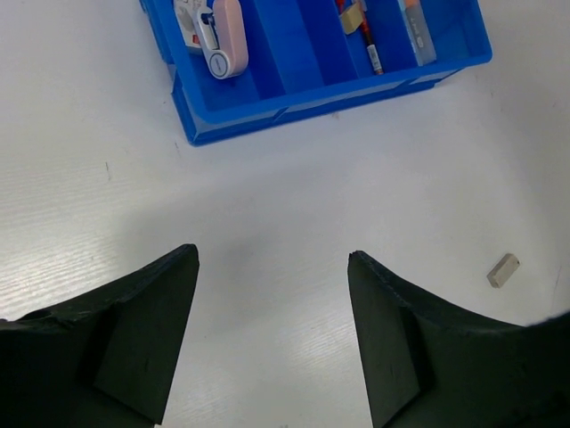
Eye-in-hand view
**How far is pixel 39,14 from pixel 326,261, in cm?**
34.9 centimetres

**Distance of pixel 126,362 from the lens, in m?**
0.086 metres

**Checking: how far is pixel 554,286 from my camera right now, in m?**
0.533 metres

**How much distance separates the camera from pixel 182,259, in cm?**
12.9 centimetres

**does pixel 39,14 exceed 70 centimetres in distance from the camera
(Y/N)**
N

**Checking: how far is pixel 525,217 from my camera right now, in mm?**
517 millimetres

